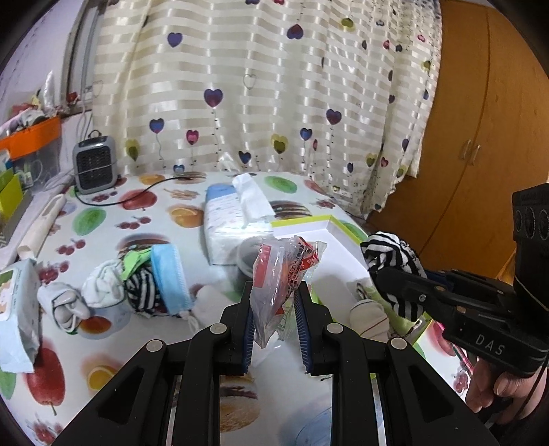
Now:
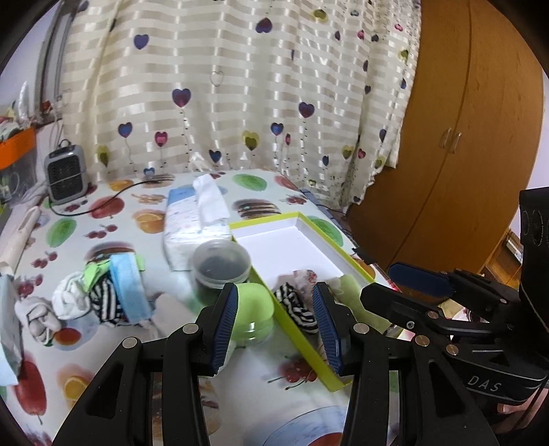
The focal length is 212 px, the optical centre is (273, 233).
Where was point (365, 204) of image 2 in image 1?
[385, 212]
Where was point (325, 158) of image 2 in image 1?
[350, 165]
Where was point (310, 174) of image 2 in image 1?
[334, 180]
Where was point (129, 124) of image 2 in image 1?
[160, 120]
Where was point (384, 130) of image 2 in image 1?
[407, 140]
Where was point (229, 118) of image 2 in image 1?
[260, 120]
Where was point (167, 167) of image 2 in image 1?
[197, 166]
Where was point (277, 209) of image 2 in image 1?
[308, 212]
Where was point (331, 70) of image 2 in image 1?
[358, 79]
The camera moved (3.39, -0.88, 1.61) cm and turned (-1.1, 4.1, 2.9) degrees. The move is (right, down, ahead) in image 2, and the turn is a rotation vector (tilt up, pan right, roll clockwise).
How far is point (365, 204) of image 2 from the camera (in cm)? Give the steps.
Match in image 1: (385, 212)
Lens distortion: too large to triangulate
Depth: about 107.3 cm
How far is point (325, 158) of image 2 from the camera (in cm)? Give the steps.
Match in image 1: (350, 165)
Lens distortion: too large to triangulate
Depth: about 85.2 cm
